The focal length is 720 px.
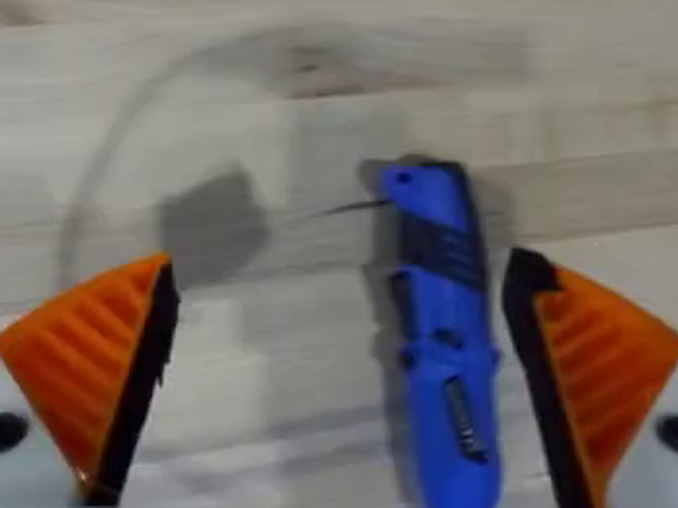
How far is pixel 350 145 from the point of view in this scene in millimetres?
374

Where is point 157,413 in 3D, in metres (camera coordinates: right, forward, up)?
(-0.095, 0.372, -0.083)

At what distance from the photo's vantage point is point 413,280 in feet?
1.18

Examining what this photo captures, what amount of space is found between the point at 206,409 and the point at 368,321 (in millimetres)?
98

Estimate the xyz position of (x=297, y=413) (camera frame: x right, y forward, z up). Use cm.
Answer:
(-2.2, 38.9, -8.7)

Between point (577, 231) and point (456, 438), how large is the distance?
0.454 ft

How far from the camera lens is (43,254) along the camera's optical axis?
1.147 feet

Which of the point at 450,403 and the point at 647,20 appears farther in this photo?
the point at 647,20

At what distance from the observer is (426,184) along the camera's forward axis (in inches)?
13.75

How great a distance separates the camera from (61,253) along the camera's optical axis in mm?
351

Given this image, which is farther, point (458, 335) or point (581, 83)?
point (581, 83)

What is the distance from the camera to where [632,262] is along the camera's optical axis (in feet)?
1.38

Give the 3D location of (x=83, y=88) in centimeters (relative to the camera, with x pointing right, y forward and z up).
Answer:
(-12.4, 34.3, 8.0)

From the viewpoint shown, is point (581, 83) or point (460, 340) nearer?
point (460, 340)

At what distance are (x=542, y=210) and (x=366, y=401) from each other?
0.476 ft

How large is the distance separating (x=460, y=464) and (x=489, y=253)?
115mm

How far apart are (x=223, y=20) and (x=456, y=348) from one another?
0.657ft

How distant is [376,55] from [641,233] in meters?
0.19

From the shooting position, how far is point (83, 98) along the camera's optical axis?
344 mm

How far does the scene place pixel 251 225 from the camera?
0.37 metres

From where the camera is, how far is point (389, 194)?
0.36 m
